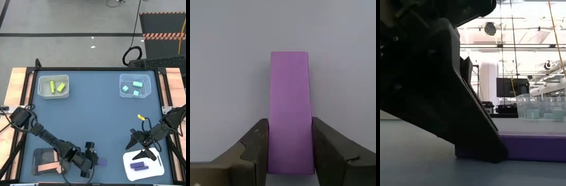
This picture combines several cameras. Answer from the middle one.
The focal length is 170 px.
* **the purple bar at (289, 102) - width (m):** 0.024
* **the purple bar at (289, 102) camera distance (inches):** 4.1
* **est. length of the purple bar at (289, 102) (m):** 0.074
